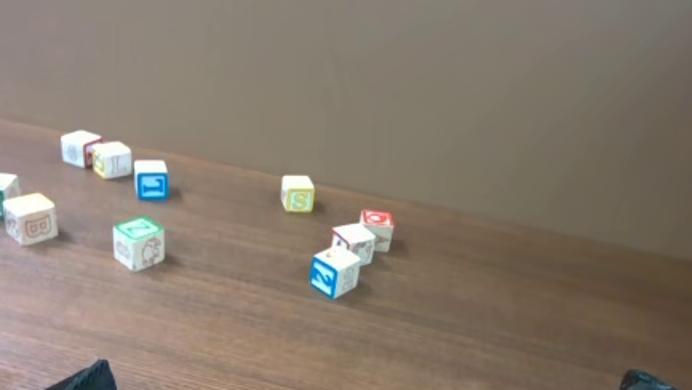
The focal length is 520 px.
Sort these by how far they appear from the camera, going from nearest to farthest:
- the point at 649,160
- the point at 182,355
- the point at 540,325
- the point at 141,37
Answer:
the point at 182,355, the point at 540,325, the point at 649,160, the point at 141,37

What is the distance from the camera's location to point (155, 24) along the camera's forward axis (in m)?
0.611

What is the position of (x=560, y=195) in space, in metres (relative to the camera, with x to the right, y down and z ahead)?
(0.256, 0.001, 0.610)

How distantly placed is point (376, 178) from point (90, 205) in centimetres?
31.6

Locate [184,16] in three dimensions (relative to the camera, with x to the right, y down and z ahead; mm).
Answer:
(-183, -203, 601)

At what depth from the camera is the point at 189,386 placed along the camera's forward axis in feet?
1.082

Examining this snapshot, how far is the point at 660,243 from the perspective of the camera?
24.08 inches

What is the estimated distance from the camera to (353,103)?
0.608m

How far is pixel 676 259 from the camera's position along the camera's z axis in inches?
23.84

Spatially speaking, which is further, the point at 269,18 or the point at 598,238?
the point at 598,238

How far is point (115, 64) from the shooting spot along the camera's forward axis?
0.638 meters

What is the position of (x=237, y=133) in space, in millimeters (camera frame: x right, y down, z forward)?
(-133, -76, 648)

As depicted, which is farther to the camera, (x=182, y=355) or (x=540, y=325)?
(x=540, y=325)

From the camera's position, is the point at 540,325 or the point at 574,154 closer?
the point at 540,325

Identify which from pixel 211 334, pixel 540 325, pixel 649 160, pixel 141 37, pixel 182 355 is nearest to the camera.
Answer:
pixel 182 355

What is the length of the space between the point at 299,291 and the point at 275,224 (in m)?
0.116

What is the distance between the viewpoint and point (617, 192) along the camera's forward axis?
23.52 inches

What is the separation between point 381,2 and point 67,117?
1.398 ft

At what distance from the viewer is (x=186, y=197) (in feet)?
1.851

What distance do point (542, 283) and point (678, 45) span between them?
0.945 ft

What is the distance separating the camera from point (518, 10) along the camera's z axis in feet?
1.771

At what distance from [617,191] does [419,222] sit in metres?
0.239

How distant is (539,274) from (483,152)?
0.159 m
